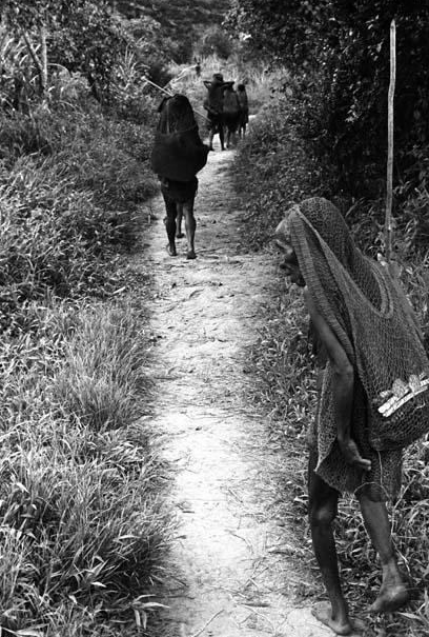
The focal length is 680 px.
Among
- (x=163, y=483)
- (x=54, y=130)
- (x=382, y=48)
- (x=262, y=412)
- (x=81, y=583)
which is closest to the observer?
(x=81, y=583)

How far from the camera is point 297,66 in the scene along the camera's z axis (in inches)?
355

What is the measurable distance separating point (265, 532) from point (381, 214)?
3.79m

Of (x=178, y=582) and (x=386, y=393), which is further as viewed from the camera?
(x=178, y=582)

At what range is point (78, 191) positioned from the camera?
28.1 feet

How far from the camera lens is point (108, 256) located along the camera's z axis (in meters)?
7.77

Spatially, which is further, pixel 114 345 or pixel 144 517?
pixel 114 345

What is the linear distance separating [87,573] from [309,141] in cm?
581

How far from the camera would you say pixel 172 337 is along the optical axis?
19.9 ft

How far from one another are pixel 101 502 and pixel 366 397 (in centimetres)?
153

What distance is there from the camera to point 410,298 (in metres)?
4.99

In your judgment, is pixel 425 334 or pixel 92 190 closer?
pixel 425 334

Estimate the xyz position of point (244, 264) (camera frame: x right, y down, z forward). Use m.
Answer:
(0.34, -0.61, 7.69)

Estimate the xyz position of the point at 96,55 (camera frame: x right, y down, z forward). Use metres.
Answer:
(-2.17, -4.83, 12.51)

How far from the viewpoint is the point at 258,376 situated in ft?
17.3

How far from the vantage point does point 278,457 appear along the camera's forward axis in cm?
430

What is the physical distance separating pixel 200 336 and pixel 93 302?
1.13 meters

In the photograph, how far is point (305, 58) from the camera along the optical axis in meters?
8.49

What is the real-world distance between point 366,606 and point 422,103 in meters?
4.52

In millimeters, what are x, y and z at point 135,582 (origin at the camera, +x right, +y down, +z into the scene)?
(-371, 1232, 3158)

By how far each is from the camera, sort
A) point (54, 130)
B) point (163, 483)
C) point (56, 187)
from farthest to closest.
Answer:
1. point (54, 130)
2. point (56, 187)
3. point (163, 483)

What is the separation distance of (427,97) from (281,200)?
10.2 feet

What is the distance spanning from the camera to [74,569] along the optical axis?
2.97 m
